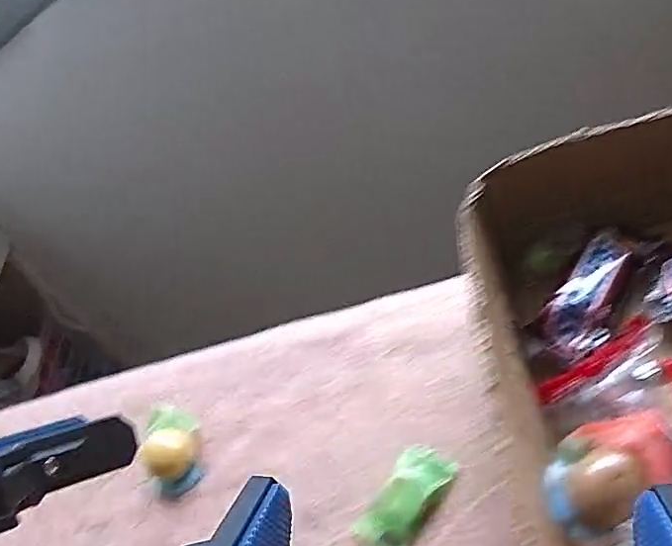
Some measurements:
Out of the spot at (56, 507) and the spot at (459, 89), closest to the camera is the spot at (56, 507).
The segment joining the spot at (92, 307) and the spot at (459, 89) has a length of 688 millimeters.
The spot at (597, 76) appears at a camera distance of 688 millimeters.
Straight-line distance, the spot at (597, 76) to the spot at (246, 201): 491 millimeters.
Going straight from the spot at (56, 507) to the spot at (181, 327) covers 722 millimeters.
